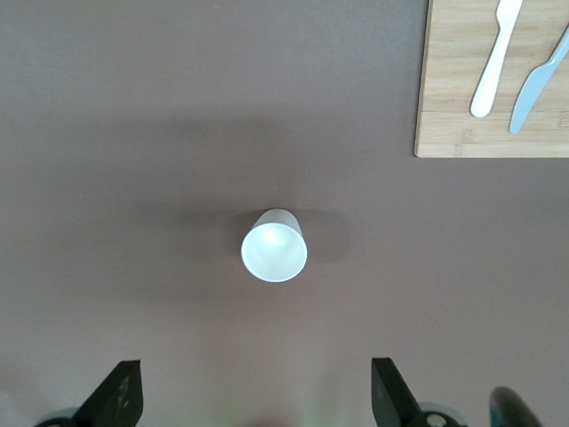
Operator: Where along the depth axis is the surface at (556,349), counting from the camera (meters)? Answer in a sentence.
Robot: The depth of the surface at (556,349) is 0.574 metres.
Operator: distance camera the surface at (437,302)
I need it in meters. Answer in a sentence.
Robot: The z-distance from the camera to the surface at (437,302) is 0.556 metres.
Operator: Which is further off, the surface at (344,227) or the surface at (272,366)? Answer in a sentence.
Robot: Comparing the surface at (344,227) with the surface at (272,366), the object at greater depth is the surface at (272,366).
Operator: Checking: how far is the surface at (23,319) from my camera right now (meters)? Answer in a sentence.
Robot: The depth of the surface at (23,319) is 0.602 metres.
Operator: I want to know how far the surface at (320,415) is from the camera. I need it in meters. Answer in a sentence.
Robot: Relative to the camera, the surface at (320,415) sits at a depth of 0.638 metres.
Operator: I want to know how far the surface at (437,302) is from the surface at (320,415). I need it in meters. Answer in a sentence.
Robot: The straight-line distance between the surface at (437,302) and the surface at (320,415) is 0.275 metres.
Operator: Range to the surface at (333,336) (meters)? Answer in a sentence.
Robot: By my estimate, the surface at (333,336) is 0.584 metres from the camera.
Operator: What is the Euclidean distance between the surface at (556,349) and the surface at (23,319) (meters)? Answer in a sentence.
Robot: From the surface at (556,349) to the surface at (23,319) it is 0.819 metres.
